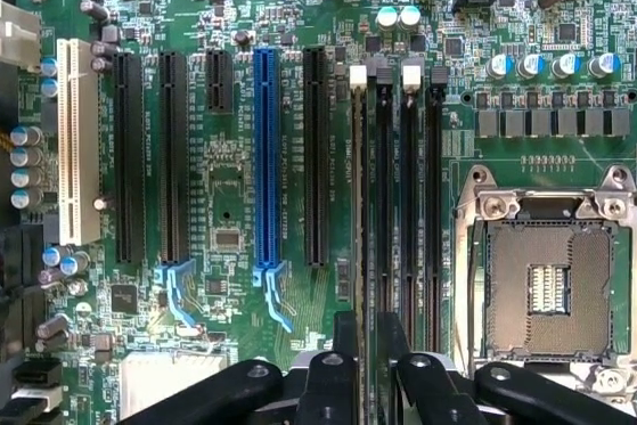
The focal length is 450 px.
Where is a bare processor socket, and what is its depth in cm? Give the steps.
Location: (549, 288)
Endpoints: (551, 222), (551, 359)
Span in the image = 359 - 222 = 137 px
Real span: about 5.7 cm
Distance from the camera = focal length * real span / span in the image = 450 * 5.7 / 137 = 18.7 cm
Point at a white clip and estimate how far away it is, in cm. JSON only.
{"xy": [359, 74], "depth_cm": 17.2}
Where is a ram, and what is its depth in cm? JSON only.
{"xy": [364, 219], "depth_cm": 18.8}
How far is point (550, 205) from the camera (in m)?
0.18
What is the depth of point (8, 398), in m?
0.20
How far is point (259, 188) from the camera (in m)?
0.19
